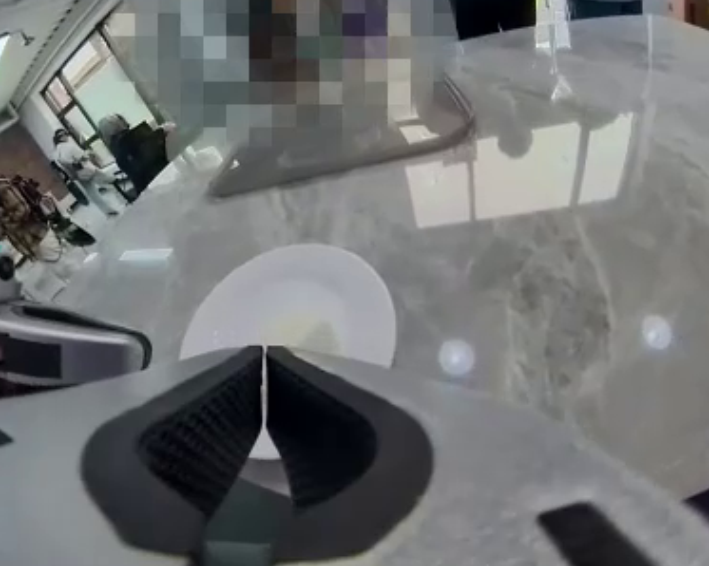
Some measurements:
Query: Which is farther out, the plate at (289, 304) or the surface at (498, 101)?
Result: surface at (498, 101)
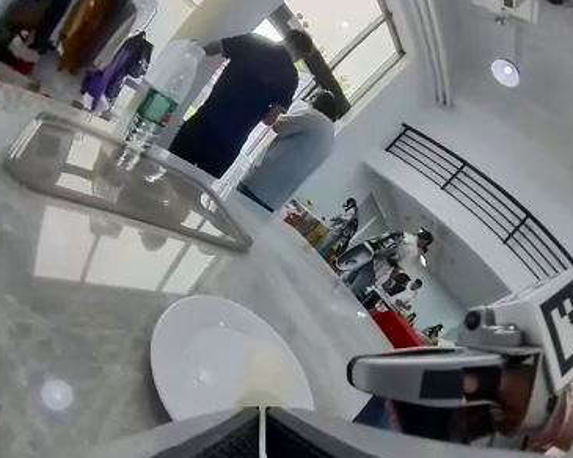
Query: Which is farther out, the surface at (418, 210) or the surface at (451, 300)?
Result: surface at (451, 300)
